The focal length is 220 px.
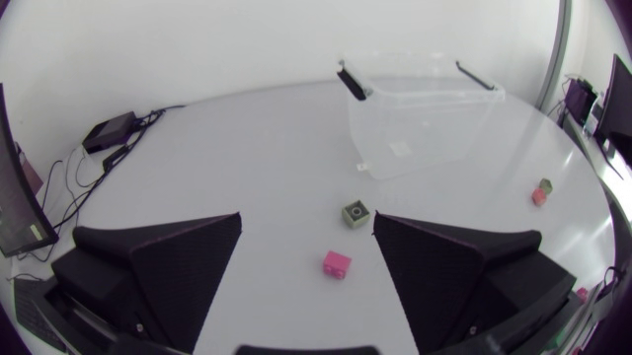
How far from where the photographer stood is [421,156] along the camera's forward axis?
1.178 feet

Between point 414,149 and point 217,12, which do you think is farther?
point 217,12

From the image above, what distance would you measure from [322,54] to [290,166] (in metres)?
0.390

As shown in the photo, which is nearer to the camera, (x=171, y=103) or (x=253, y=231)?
(x=253, y=231)

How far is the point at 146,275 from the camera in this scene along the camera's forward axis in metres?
0.042

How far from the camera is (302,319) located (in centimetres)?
22.8

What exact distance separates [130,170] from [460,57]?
1.147 metres

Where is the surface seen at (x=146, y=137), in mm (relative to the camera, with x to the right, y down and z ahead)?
(-485, -71, 551)

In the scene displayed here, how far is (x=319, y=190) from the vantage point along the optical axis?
1.234 ft

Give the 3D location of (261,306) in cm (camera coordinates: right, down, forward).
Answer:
(-5.9, 18.8, 24.2)

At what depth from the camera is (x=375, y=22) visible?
55.6 centimetres

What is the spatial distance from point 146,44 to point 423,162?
79.8 cm

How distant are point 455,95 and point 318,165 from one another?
26.9cm

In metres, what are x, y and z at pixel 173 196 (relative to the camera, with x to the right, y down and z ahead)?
(-0.264, 0.071, 0.383)

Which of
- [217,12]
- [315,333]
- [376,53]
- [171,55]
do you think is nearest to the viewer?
[315,333]

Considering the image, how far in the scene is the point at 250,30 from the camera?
21.09 inches

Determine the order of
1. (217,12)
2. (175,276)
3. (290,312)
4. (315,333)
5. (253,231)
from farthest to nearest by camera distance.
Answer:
1. (217,12)
2. (253,231)
3. (290,312)
4. (315,333)
5. (175,276)

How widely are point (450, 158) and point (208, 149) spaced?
20.70 inches

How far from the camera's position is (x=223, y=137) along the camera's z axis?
0.505 meters

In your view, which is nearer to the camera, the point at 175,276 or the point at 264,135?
the point at 175,276

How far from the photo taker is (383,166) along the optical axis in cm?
35.7

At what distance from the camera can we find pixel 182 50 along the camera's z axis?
53.3cm

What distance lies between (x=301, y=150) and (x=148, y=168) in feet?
1.242
